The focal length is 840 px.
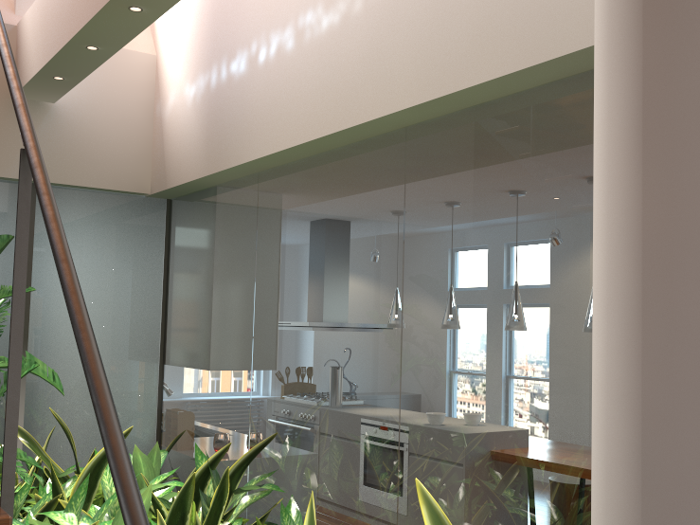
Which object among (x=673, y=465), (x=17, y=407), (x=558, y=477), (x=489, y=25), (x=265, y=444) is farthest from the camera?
(x=265, y=444)

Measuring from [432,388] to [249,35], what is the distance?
6.47ft

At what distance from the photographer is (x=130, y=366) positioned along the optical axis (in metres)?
4.90

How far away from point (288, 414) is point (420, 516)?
989 mm

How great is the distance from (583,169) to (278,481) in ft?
6.86

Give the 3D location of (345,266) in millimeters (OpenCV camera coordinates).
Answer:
(-18, 17, 3363)

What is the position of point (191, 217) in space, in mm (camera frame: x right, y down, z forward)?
(-885, -252, 4764)

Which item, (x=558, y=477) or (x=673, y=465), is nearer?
(x=673, y=465)

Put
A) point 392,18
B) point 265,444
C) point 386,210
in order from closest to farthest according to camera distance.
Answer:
1. point 392,18
2. point 386,210
3. point 265,444

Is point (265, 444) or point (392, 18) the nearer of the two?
point (392, 18)

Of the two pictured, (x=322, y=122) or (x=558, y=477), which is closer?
(x=558, y=477)

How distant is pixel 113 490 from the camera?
3585 millimetres

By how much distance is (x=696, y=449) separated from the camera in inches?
36.0

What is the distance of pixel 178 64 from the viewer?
4.68 m

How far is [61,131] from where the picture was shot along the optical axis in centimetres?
468

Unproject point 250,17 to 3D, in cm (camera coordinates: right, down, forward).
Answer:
(-46, -113, 392)

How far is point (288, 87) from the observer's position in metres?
3.56

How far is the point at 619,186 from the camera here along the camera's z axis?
1019 millimetres

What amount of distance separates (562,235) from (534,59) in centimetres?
50

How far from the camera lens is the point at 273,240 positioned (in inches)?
154

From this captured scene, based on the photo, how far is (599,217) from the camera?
3.51 feet

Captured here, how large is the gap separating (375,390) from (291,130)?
1.15 m

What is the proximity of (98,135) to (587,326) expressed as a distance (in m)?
3.36
